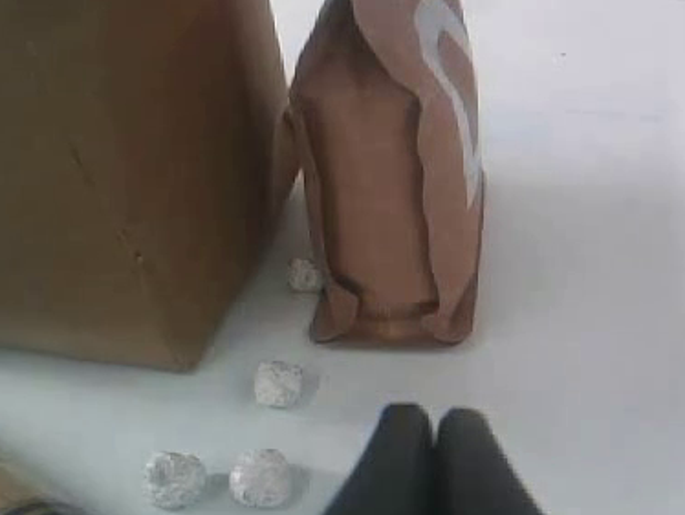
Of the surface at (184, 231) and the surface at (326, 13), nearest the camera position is the surface at (326, 13).
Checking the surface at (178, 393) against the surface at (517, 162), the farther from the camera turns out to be the surface at (517, 162).
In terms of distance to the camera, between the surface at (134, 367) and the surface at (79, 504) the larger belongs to the surface at (134, 367).
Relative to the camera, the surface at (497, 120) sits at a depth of 0.512 m.
